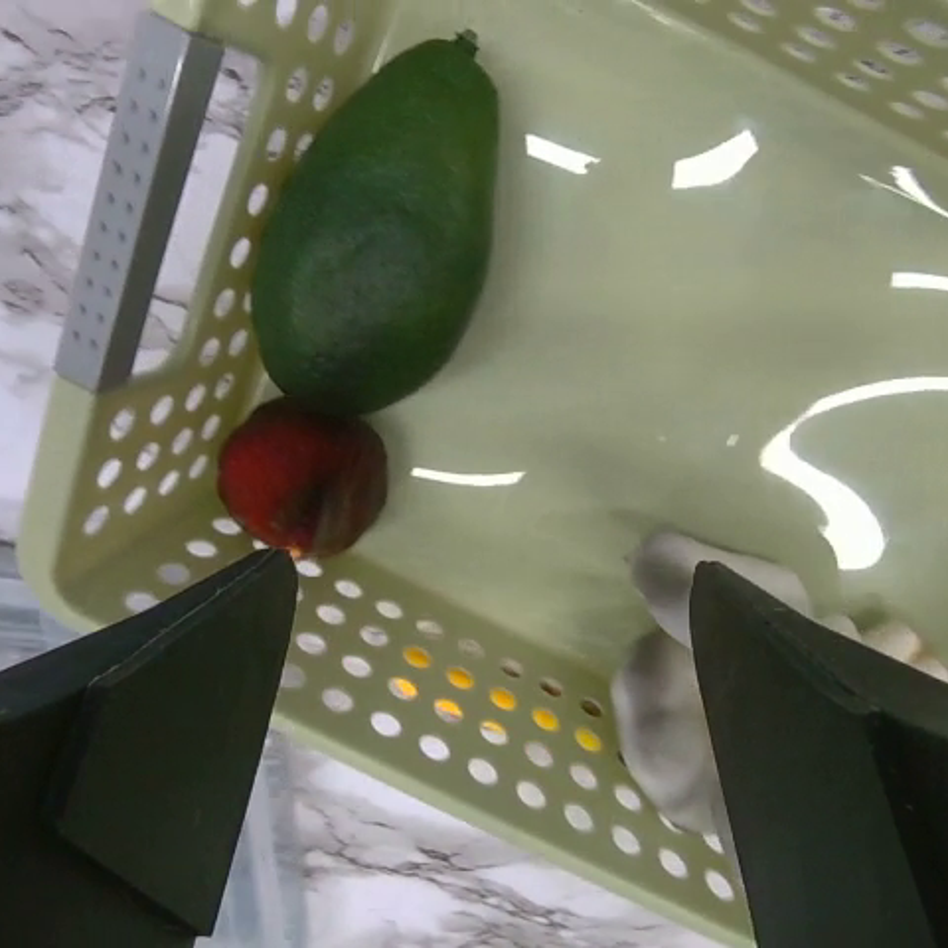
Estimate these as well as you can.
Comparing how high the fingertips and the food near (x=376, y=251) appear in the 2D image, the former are lower.
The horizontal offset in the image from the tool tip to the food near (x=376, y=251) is 3 cm left.
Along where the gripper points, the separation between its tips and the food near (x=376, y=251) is 8 cm.
